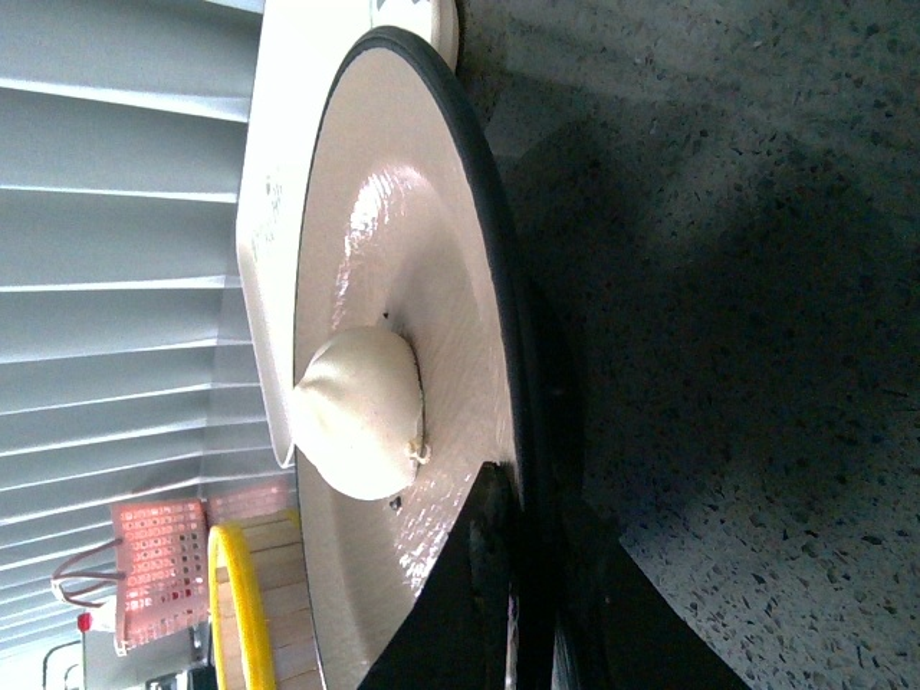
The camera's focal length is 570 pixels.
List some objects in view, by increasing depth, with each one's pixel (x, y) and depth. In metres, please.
- white garlic bulb: [357, 407]; 0.174 m
- wooden crate: [262, 621]; 0.316 m
- white tray: [304, 43]; 0.355 m
- pink plastic basket: [161, 549]; 1.145 m

